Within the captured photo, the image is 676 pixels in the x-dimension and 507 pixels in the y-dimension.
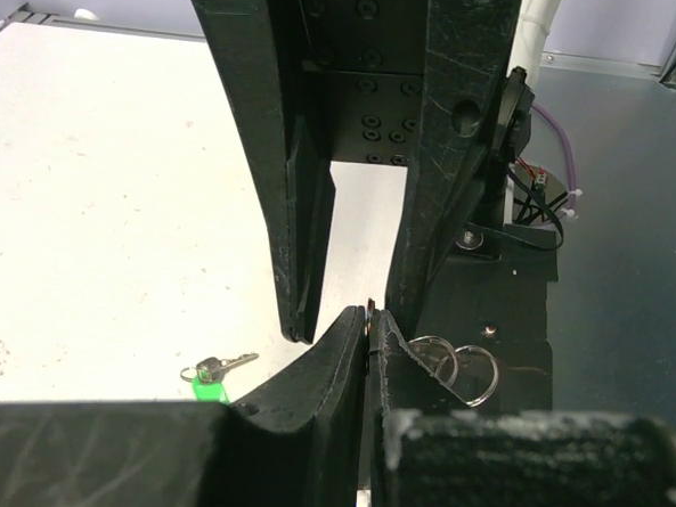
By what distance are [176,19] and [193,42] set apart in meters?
0.10

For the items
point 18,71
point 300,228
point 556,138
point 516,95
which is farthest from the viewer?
point 18,71

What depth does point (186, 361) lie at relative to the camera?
44.7 cm

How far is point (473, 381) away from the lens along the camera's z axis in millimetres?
409

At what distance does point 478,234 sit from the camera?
1.616ft

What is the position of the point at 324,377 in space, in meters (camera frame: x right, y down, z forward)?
(-0.002, 0.023, 0.091)

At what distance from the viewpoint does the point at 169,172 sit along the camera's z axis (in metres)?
0.60

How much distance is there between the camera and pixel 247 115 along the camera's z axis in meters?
0.14

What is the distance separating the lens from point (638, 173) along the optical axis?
1.782ft

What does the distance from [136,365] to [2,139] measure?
39.7 centimetres

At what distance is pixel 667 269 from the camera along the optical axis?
18.22 inches

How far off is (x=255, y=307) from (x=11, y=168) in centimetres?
37.3

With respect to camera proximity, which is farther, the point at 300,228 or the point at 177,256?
the point at 177,256

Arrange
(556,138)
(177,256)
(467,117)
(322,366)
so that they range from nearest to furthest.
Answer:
(322,366)
(467,117)
(177,256)
(556,138)

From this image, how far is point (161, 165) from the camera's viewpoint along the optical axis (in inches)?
23.80

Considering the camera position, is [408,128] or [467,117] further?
[408,128]

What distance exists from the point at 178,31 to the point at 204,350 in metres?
0.61

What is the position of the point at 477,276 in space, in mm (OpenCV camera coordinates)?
(137, 22, 472)

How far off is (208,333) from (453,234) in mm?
353

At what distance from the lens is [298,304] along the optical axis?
163 mm

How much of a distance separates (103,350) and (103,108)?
14.42 inches

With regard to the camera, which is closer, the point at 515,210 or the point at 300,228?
the point at 300,228

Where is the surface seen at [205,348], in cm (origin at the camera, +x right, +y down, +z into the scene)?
(-11.7, 8.5, 45.4)
